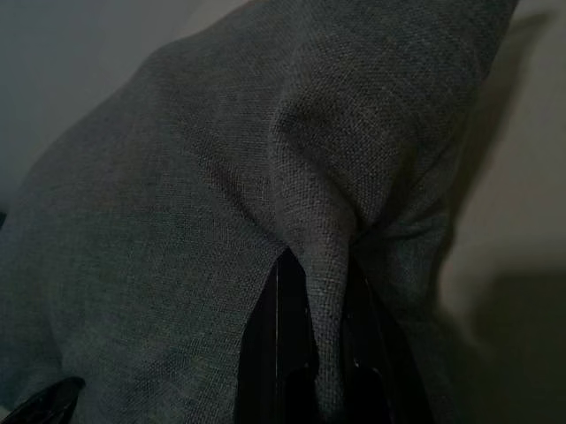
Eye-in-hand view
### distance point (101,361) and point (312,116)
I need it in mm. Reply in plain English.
The direct distance between point (101,361) and point (312,116) works out to 112 millimeters.

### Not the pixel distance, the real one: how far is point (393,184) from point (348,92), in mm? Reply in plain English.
The straight-line distance between point (393,184) and point (348,92) is 28 millimeters.

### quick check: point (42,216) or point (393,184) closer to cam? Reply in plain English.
Comparing point (42,216) and point (393,184), the smaller distance from the camera belongs to point (393,184).

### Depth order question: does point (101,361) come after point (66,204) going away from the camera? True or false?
false

